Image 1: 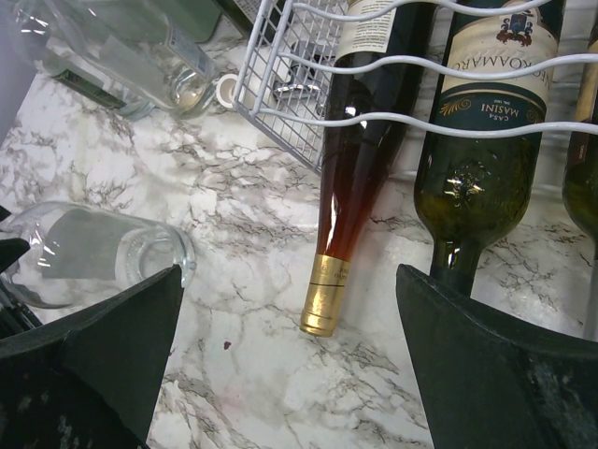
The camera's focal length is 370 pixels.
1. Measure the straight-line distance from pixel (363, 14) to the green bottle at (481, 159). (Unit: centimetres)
Around 14.8 centimetres
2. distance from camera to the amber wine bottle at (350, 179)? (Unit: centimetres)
Around 28.2 centimetres
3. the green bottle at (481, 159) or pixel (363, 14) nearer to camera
The green bottle at (481, 159)
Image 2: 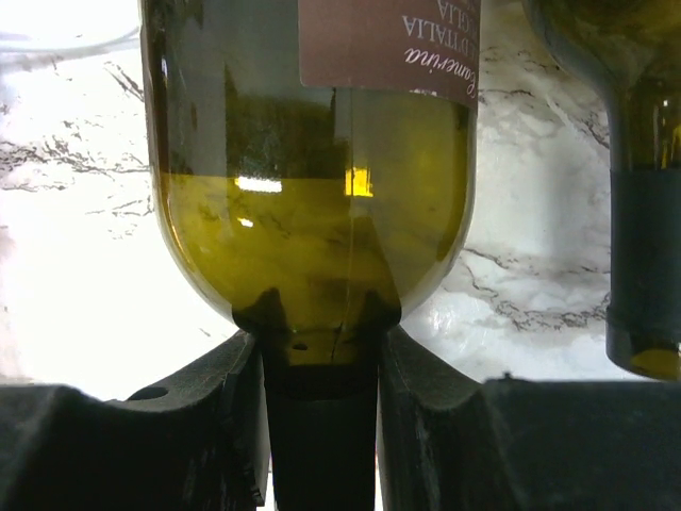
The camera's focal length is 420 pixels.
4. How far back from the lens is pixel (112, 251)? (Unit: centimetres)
Around 17.7 centimetres
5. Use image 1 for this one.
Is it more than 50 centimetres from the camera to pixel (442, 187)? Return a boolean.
False
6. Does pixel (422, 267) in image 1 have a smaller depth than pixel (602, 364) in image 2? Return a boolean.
False
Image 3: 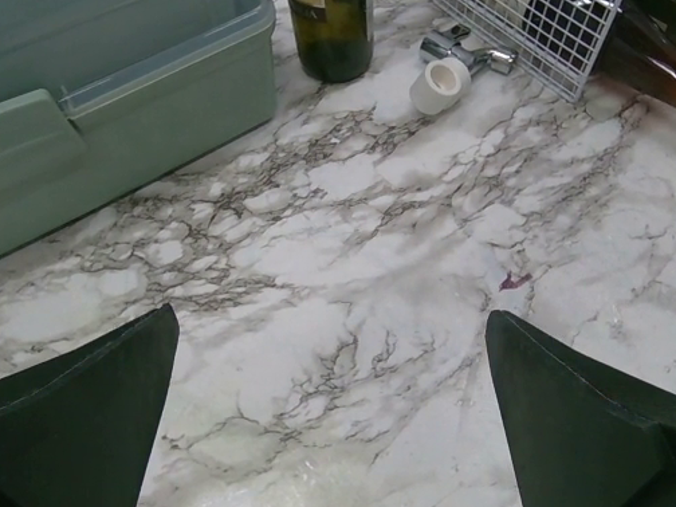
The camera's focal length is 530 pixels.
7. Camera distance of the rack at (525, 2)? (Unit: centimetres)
Around 46.3 centimetres
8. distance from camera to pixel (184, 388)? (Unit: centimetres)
Around 37.3 centimetres
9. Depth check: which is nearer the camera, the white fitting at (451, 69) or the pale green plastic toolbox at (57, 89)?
The pale green plastic toolbox
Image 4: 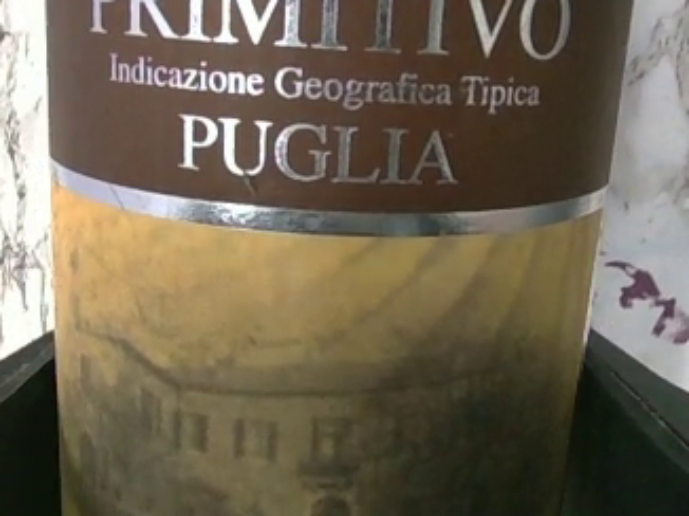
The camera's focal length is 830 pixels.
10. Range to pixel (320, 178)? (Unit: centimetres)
Around 7.9 centimetres
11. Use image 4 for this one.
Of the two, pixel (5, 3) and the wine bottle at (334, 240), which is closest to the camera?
The wine bottle at (334, 240)
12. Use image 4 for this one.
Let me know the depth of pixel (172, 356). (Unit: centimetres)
Around 8.8 centimetres
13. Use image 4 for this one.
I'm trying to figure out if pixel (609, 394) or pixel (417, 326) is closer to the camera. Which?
Pixel (417, 326)
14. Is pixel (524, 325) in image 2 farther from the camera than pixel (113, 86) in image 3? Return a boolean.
False
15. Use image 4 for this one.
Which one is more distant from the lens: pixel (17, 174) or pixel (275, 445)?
Pixel (17, 174)
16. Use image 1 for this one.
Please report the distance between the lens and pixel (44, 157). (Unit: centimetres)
Around 60.9 centimetres
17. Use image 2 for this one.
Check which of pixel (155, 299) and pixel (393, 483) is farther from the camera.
Pixel (155, 299)
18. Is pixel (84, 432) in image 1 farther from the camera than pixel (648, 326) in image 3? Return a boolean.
False
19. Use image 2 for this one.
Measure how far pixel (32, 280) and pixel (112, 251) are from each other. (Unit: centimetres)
Around 4.2 centimetres
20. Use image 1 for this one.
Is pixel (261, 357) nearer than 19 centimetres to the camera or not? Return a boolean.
False
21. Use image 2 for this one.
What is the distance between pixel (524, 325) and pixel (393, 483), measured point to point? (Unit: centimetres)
Around 10.2 centimetres
